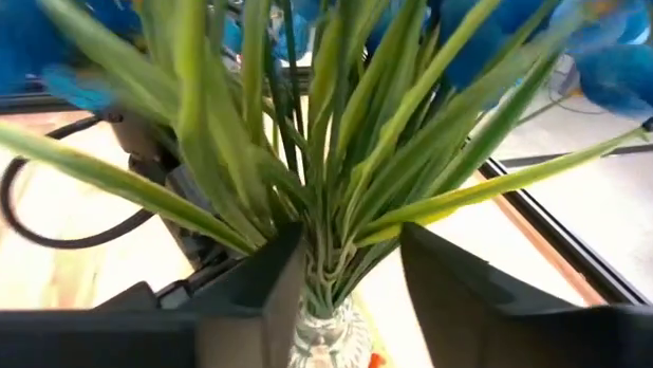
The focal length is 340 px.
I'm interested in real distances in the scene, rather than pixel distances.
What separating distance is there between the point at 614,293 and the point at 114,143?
23.10 inches

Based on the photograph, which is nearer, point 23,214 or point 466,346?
point 466,346

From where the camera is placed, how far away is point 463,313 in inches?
2.65

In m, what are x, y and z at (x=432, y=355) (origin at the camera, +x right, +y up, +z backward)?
(0.026, -0.042, -0.082)

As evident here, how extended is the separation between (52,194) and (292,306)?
0.405 m

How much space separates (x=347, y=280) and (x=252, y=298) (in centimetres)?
6.6

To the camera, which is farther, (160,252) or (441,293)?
(160,252)

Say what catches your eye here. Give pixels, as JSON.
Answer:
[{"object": "green stems", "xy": [330, 205]}]

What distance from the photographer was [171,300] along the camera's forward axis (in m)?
0.198

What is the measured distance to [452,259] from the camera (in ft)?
0.253

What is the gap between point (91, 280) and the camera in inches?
11.64

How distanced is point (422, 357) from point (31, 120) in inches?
22.14

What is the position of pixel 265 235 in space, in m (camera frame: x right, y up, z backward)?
(-0.018, -0.015, -0.102)

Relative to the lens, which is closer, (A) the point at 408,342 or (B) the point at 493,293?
(B) the point at 493,293

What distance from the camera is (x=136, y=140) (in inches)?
8.58

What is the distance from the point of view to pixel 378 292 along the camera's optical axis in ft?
1.036

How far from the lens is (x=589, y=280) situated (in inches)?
13.45

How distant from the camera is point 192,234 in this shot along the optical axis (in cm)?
21.7
